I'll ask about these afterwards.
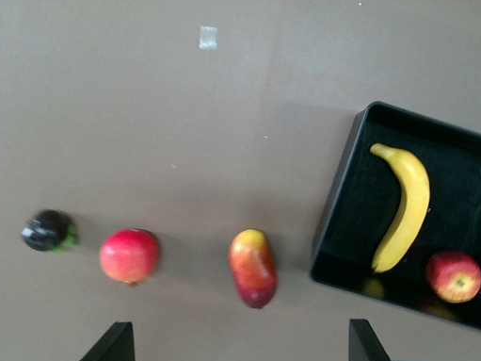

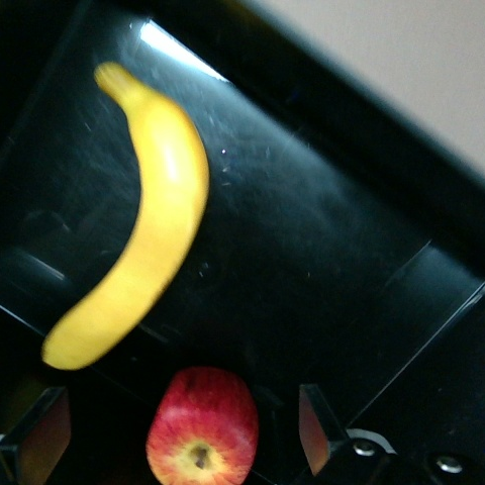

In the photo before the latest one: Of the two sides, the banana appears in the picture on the right.
